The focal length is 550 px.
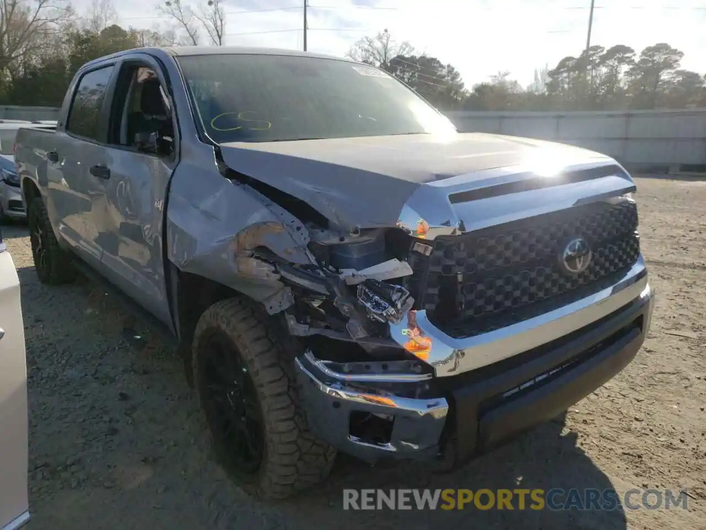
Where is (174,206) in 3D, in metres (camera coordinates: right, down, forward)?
(-0.84, -0.28, 2.60)

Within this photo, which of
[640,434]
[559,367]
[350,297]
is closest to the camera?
[350,297]

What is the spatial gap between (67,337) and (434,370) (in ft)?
11.1

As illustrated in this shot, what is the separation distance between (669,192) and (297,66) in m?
12.2

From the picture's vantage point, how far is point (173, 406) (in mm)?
3238

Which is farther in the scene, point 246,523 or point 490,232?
point 246,523

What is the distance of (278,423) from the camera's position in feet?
6.98

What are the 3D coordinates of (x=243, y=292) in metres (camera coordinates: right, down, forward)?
(-0.45, 0.11, 2.24)

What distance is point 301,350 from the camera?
80.7 inches

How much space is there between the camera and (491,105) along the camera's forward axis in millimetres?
33781

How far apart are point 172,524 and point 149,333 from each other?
210cm

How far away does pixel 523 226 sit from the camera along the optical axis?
204 centimetres

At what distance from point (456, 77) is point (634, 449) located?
133 feet

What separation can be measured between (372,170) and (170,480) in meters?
1.75

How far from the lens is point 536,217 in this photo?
81.1 inches

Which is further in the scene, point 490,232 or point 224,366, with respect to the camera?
point 224,366

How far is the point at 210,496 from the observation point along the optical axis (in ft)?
8.18

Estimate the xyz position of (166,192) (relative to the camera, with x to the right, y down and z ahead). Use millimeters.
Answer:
(-919, -357, 2707)

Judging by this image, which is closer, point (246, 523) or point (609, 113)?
point (246, 523)

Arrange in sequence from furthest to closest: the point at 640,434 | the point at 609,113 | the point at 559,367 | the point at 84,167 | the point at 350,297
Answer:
the point at 609,113 → the point at 84,167 → the point at 640,434 → the point at 559,367 → the point at 350,297

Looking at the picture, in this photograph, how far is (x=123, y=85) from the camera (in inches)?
138

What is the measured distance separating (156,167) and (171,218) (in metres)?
0.39

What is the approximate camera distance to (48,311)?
470 centimetres
